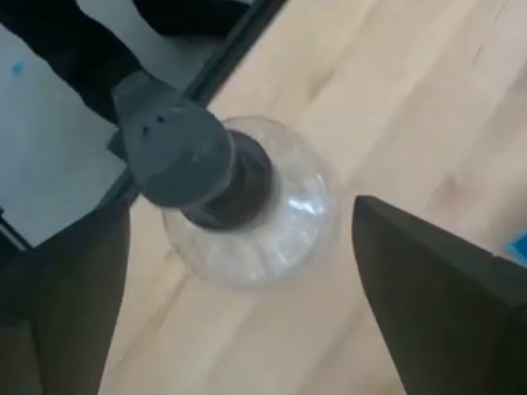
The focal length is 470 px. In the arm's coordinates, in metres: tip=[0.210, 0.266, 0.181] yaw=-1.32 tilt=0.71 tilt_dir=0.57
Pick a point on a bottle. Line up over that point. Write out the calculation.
Bottle: at (240, 199)
Going straight down, the gripper lands at: (271, 238)
Error right in the image ≈ -0.004 m
Error up in the image ≈ 0.007 m
Image right, in the arm's axes = (cos(yaw), sin(yaw)) = (cos(-1.32), sin(-1.32)) = (0.248, -0.969)
Image up, in the arm's axes = (-sin(yaw), cos(yaw)) = (0.969, 0.248)
Move = error right · image right + error up · image up = -0.004 · (0.248, -0.969) + 0.007 · (0.969, 0.248) = (0.006, 0.006) m
Target = tip + move = (0.210, 0.266) + (0.006, 0.006) = (0.216, 0.272) m
Length of the move = √(0.006² + 0.006²) = 0.008 m
Lined up before moving (within 0.02 m)? 0.008 < 0.02, so yes
